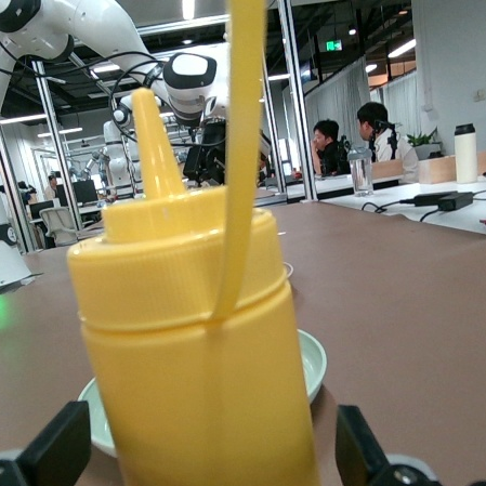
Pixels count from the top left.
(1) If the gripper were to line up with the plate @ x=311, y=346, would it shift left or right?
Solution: right
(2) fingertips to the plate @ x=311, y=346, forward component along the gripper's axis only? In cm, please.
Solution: 19.0 cm
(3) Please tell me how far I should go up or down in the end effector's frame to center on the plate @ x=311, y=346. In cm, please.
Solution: 3.5 cm down
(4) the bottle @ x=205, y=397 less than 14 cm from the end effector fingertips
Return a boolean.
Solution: true
